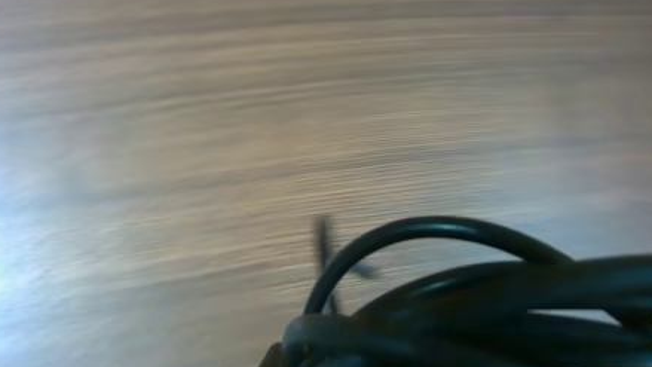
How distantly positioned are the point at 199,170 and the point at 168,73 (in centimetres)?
6.5

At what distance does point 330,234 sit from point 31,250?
0.177 m

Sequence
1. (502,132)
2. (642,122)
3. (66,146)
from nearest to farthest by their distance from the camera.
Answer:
(66,146)
(502,132)
(642,122)

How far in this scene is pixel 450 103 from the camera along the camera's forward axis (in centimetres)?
34.3

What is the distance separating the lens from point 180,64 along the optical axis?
0.307 meters

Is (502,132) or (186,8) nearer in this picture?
(186,8)

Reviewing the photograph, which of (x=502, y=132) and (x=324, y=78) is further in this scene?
(x=502, y=132)

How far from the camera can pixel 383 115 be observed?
33.0 cm

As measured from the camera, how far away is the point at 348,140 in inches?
12.68

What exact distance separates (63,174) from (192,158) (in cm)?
7.6

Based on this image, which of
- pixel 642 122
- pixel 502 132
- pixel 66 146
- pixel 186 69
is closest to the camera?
pixel 66 146

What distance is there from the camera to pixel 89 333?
271 mm

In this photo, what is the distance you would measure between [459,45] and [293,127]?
0.451ft

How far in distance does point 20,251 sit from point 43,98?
92 mm

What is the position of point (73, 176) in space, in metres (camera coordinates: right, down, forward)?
(-0.151, -0.004, 0.283)

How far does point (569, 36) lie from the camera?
1.223ft

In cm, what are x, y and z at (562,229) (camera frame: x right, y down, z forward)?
(16.8, 3.3, 34.6)

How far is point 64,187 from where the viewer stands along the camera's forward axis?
11.04 inches

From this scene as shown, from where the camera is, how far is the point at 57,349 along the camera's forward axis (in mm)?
266

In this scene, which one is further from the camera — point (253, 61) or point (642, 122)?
point (642, 122)

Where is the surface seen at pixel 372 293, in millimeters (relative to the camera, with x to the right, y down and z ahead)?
(30, 74, 321)

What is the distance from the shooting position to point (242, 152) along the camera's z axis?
306 millimetres

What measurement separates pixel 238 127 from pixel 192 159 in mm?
36
